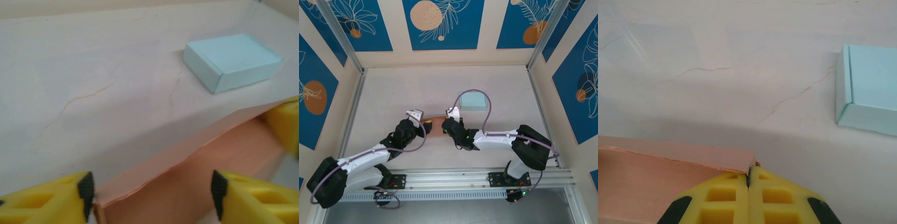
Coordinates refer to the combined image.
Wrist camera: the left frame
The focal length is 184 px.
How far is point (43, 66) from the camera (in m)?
0.321
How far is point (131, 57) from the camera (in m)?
0.364
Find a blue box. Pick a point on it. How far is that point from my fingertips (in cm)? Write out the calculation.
Where the fingertips would meet: pixel (152, 180), depth ≈ 9.4 cm
Blue box: pixel (232, 60), depth ≈ 31.7 cm
Ahead = object depth − fingertip depth = 31.7 − 9.4 = 22.3 cm
Right of the fingertips ≈ 14.2 cm
Down from the fingertips ≈ -12.5 cm
Straight-line distance = √(ahead² + right² + down²) = √(22.3² + 14.2² + (-12.5)²) = 29.2 cm
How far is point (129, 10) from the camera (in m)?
0.499
